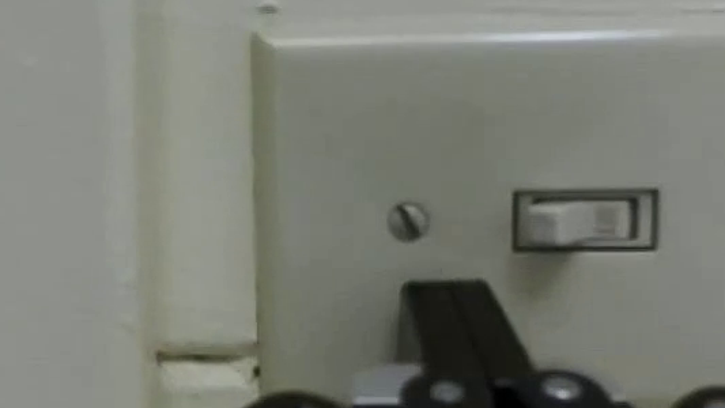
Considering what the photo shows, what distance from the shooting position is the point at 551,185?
172 millimetres

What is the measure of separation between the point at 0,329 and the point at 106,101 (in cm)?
4.3

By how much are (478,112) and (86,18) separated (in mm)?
66

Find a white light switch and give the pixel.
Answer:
(576, 221)

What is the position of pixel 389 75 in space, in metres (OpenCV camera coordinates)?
(0.004, -0.022, 0.169)

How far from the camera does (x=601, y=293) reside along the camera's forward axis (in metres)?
0.174

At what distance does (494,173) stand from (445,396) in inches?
2.13

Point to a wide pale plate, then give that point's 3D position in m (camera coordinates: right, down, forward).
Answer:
(703, 112), at (0.056, -0.015, 0.171)

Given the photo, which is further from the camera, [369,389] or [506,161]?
[506,161]

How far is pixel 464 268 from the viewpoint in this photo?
17.3cm

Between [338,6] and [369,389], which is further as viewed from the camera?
[338,6]

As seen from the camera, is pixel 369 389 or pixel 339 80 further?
pixel 339 80

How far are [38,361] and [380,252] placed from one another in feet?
0.200

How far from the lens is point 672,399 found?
0.581 ft

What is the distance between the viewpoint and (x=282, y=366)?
17.6 cm

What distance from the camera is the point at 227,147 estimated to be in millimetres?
175

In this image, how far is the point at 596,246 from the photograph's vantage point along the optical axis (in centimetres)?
17.3

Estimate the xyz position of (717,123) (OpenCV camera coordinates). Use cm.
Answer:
(5.8, -1.3, 17.1)

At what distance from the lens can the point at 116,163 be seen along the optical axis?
6.34 inches
